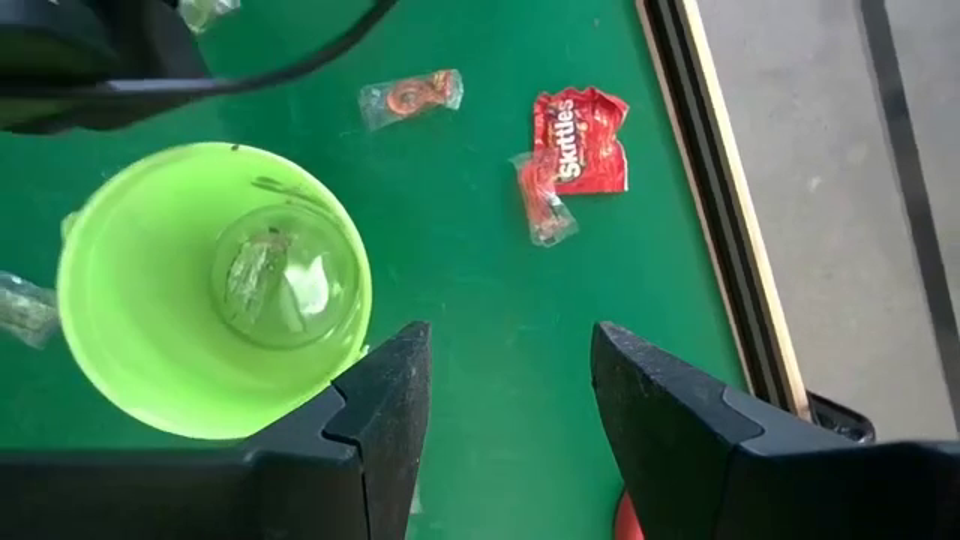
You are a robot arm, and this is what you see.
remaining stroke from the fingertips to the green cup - 5.8 inches
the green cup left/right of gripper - left
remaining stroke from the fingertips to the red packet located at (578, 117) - 11.0 inches
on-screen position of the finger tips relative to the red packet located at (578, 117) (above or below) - below
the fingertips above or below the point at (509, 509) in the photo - above
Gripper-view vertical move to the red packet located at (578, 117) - up
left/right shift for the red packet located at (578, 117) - right 2.5 inches
